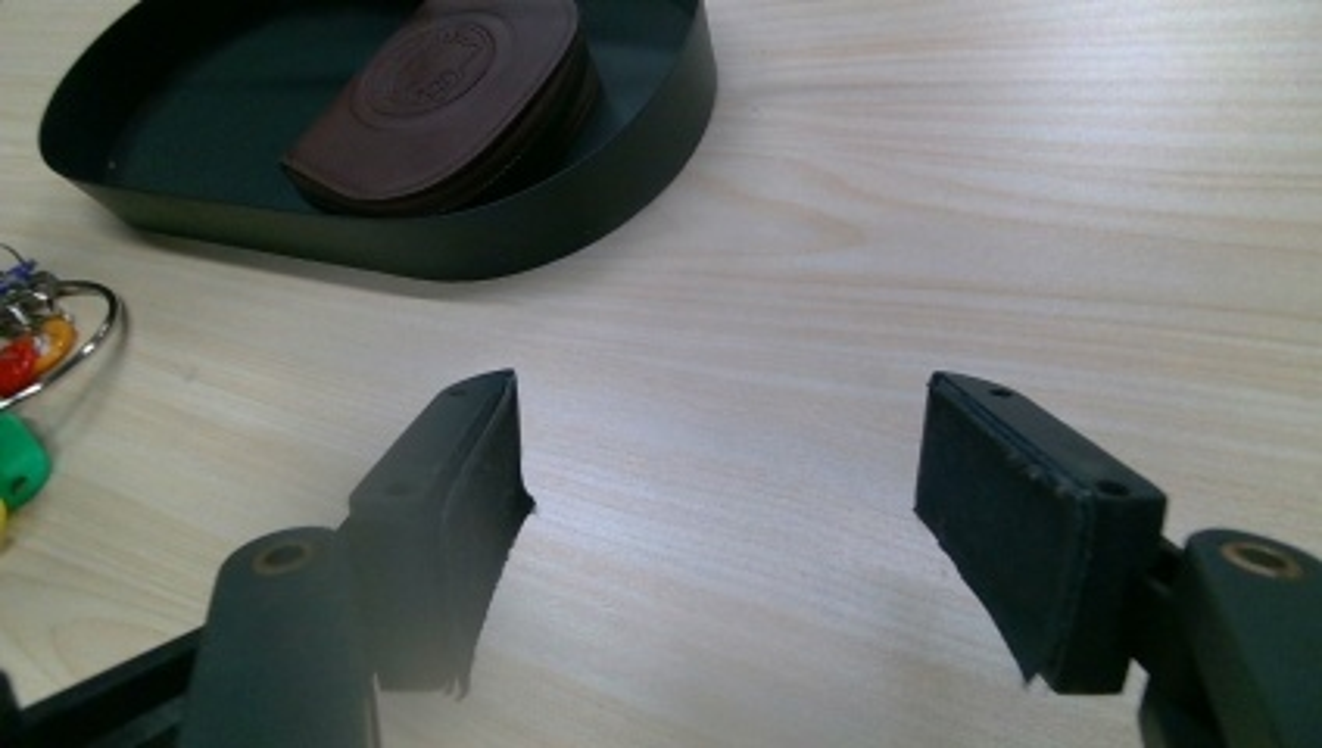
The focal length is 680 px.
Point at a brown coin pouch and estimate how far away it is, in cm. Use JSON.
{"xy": [453, 123], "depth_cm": 21.1}
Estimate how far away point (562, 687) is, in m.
0.15
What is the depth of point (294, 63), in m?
0.31
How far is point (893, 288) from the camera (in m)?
0.18
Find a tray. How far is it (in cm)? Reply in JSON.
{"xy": [185, 101], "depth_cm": 32.3}
